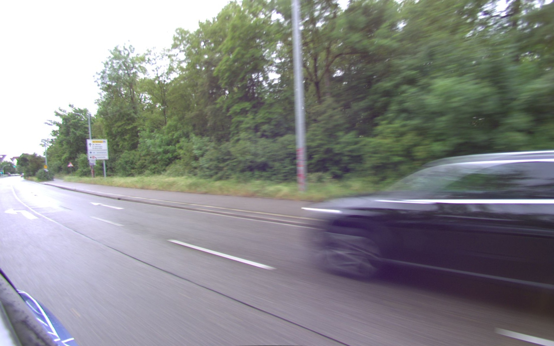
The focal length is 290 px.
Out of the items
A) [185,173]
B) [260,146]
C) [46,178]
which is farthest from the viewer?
[46,178]

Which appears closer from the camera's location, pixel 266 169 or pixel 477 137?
pixel 477 137

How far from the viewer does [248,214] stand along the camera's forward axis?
938 cm

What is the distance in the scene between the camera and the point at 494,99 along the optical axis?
9.45 metres

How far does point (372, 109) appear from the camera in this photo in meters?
15.1

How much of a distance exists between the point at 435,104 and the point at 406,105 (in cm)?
168

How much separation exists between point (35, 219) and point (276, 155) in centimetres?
1082

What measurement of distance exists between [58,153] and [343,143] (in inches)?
3483

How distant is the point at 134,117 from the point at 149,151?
25.1ft

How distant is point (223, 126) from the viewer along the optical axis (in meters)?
27.9

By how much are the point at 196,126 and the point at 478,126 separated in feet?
78.5

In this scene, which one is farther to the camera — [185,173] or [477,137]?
[185,173]

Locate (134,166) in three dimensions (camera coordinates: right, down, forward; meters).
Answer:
(-14.62, -0.60, 30.33)

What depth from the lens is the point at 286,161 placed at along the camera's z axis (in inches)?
594

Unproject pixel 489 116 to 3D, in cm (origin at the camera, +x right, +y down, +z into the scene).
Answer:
(862, -213, 1145)

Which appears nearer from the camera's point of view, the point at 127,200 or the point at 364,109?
the point at 364,109

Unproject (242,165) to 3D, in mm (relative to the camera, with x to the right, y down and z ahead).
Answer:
(-1784, -344, 16875)

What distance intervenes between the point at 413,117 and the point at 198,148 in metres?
14.3

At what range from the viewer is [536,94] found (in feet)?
28.2

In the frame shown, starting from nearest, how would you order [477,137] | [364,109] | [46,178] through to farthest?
1. [477,137]
2. [364,109]
3. [46,178]

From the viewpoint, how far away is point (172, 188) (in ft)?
63.2

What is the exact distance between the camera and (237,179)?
16.0 meters

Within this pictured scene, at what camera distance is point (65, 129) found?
6814cm
